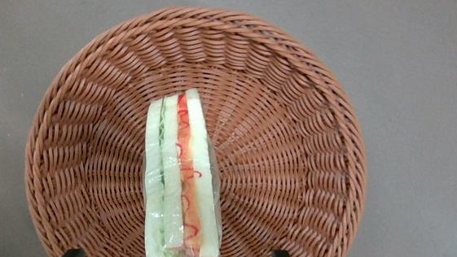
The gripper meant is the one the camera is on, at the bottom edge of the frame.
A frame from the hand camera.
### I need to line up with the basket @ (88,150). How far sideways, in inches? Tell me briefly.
Roughly 4.0 inches left for the basket @ (88,150).

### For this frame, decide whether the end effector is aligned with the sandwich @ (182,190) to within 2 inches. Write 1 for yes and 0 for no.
1

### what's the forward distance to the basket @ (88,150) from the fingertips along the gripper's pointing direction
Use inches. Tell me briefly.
Around 6.1 inches forward.

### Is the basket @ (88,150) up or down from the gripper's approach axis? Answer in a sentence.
Shift up.

